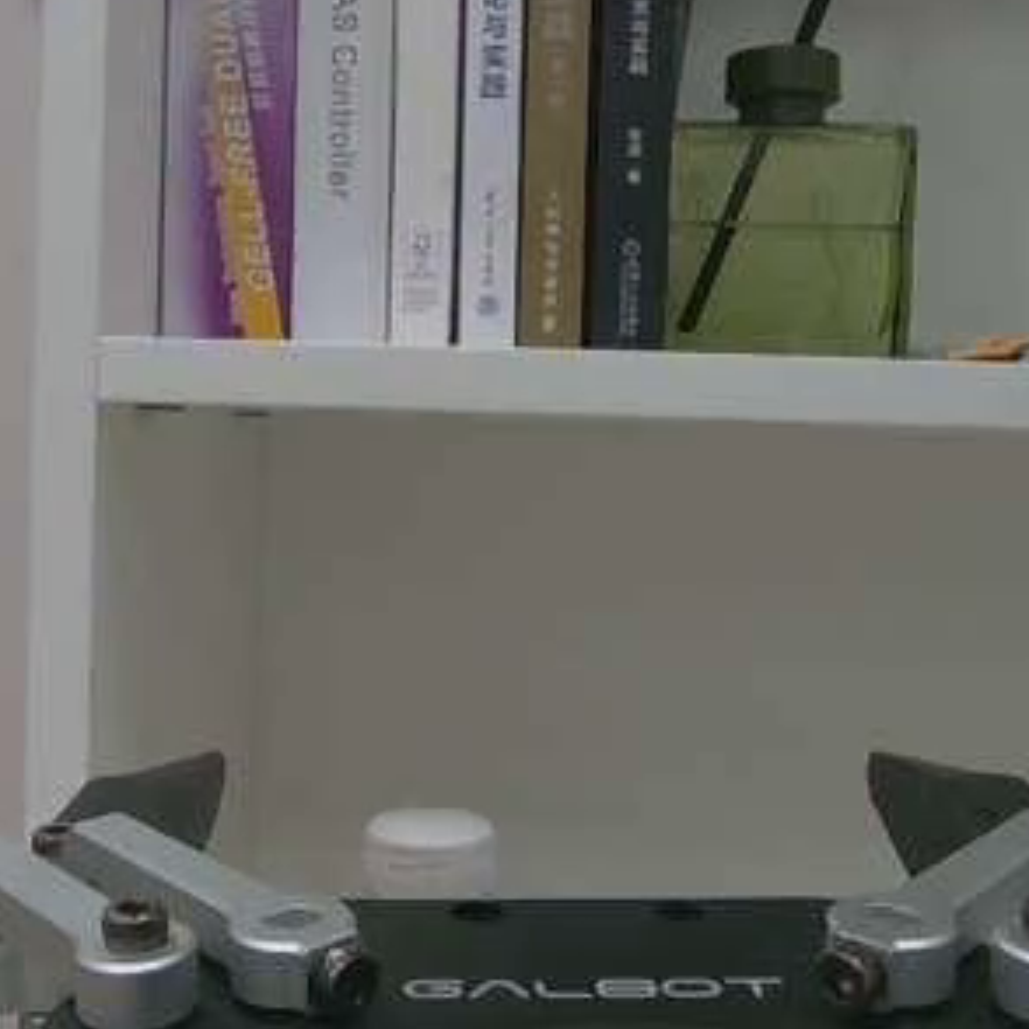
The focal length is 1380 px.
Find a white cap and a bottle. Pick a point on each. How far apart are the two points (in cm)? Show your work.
White cap: at (421, 855), depth ≈ 39.9 cm
Bottle: at (796, 201), depth ≈ 48.1 cm
Difference in the image plane ≈ 24.2 cm
Depth difference = 48.1 - 39.9 = 8.2 cm
Straight-line distance = sqrt(difference in the image plane^2 + depth difference^2) = sqrt(24.2^2 + 8.2^2) = 25.6 cm
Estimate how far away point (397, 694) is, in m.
0.615
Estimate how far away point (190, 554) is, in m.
0.489
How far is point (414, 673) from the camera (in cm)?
61.4
